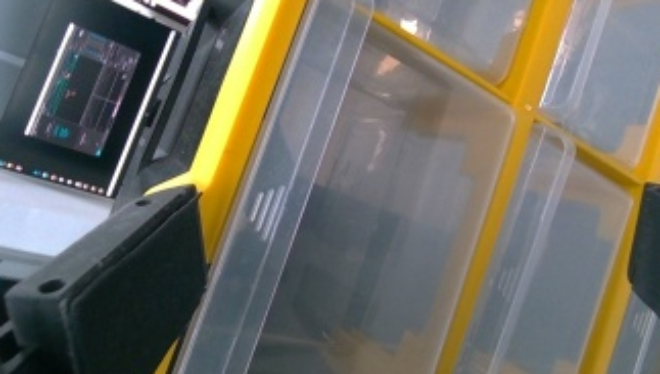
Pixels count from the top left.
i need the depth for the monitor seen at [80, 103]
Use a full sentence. The range from the camera to the monitor seen at [80, 103] is 1.49 metres.
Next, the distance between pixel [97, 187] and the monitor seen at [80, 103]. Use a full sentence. The straight-line distance between pixel [97, 187] and the monitor seen at [80, 103] is 0.28 metres.
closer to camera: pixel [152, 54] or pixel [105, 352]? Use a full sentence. Of pixel [152, 54] and pixel [105, 352], the shallower in depth is pixel [105, 352].
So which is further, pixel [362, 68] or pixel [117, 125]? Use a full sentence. Of pixel [362, 68] and pixel [117, 125], the camera is farther from pixel [117, 125].
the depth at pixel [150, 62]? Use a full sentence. From the lens, pixel [150, 62] is about 1.55 metres away.
